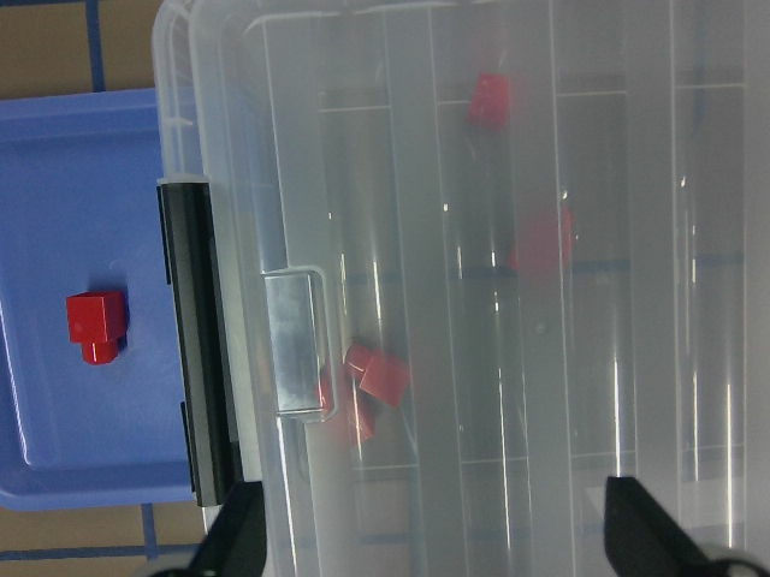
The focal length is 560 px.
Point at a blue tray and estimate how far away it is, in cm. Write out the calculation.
Pixel: (92, 435)
Edges: (66, 96), (96, 505)
Span in pixels = sqrt((96 - 66)^2 + (505 - 96)^2) = 410 px
Physical span ≈ 33.3 cm
Distance from the camera = focal length * physical span / span in pixels = 560 * 33.3 / 410 = 45.5 cm
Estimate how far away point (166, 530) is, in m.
0.497
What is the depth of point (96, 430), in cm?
48.3
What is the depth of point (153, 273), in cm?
46.6
